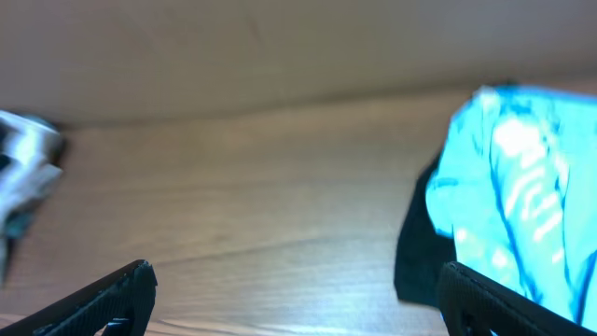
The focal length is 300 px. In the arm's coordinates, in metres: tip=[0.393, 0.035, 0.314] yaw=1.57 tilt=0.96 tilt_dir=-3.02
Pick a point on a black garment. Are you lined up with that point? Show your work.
Black garment: pixel (425, 250)
Going straight down, the gripper lands at: (343, 324)
Error right in the image ≈ 0.113 m
Error up in the image ≈ 0.085 m
Image right, in the arm's axes = (cos(yaw), sin(yaw)) = (cos(1.57), sin(1.57)) = (0.001, 1.000)
Image up, in the arm's axes = (-sin(yaw), cos(yaw)) = (-1.000, 0.001)
Move = error right × image right + error up × image up = 0.113 × (0.001, 1.000) + 0.085 × (-1.000, 0.001) = (-0.085, 0.113) m
New position = tip + move = (0.393, 0.035) + (-0.085, 0.113) = (0.308, 0.148) m
Distance to move = √((-0.085)² + 0.113²) = 0.141 m
Lined up (within 0.02 m)? 0.141 ≥ 0.02, so no
